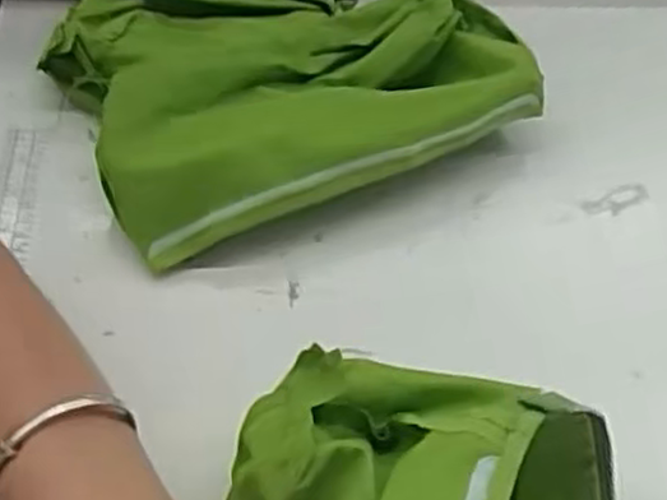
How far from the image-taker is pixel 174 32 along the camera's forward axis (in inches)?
21.66

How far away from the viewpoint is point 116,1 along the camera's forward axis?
0.556 metres

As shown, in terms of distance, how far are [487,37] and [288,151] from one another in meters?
0.143

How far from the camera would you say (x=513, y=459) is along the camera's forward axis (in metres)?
0.310

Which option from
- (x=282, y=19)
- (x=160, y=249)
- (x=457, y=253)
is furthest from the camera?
(x=282, y=19)

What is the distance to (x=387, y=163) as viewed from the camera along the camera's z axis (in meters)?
0.457

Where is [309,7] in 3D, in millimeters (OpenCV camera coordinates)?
(-15, -151, 573)

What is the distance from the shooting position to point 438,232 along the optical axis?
0.479 m

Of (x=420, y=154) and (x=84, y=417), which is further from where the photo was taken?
(x=420, y=154)

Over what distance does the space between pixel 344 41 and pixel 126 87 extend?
13.3cm

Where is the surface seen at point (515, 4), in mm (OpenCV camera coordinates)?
(126, -170, 636)

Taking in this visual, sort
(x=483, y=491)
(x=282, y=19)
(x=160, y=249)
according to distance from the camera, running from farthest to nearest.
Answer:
(x=282, y=19), (x=160, y=249), (x=483, y=491)

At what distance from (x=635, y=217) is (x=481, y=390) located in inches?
7.50

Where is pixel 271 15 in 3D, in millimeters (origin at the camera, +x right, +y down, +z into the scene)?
(-39, -145, 570)

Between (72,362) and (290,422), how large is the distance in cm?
9.9

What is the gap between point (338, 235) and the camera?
0.467 m

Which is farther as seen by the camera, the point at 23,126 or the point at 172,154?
the point at 23,126

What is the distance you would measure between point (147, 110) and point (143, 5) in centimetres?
12.1

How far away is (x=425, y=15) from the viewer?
508mm

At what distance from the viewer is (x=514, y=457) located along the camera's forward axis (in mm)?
311

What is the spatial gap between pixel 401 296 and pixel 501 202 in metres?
0.073

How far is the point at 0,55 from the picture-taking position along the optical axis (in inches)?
21.40

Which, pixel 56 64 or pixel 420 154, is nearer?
pixel 420 154
